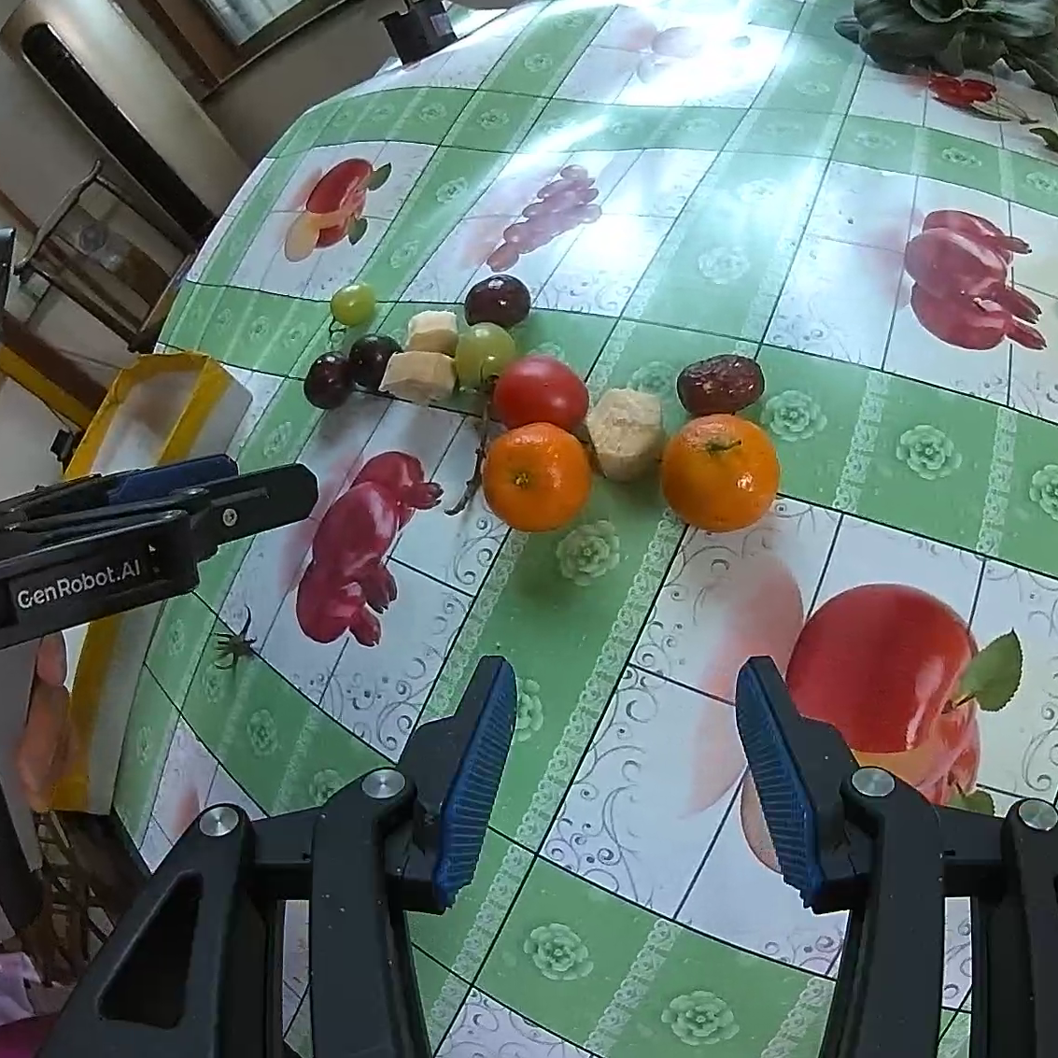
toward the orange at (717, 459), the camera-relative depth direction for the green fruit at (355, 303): closer
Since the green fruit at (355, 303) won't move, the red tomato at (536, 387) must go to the left in the image to meet it.
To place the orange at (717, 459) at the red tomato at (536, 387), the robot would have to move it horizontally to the left in the image.
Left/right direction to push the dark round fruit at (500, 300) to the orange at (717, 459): right.
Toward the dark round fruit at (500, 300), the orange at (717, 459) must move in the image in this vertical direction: up.
